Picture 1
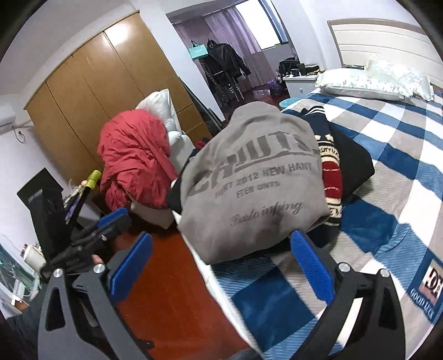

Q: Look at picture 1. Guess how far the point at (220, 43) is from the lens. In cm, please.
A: 189.8 cm
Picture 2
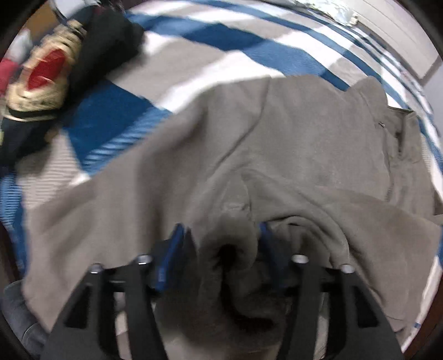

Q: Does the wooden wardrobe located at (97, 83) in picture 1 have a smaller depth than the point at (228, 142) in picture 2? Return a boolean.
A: false
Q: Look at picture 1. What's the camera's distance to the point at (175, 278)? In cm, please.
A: 113.0 cm
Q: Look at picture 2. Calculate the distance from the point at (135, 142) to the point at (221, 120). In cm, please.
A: 10.8 cm
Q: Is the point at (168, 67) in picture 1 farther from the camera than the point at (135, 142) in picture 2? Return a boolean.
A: true
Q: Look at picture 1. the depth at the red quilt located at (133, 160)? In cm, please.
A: 91.4 cm
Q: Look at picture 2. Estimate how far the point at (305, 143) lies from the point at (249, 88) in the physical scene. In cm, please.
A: 9.0 cm
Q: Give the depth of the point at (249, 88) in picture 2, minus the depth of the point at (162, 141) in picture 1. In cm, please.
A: -83.7 cm
